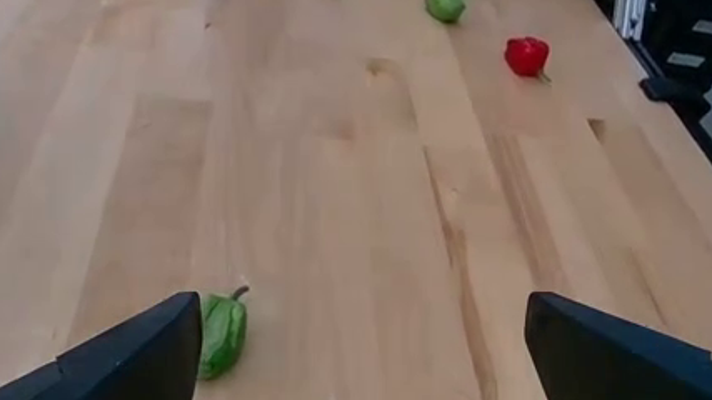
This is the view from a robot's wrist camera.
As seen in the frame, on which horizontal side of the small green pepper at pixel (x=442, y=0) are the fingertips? left
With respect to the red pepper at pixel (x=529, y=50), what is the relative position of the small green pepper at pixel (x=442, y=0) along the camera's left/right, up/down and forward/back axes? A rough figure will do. left by 0.06 metres, then up by 0.05 metres, then forward by 0.03 metres
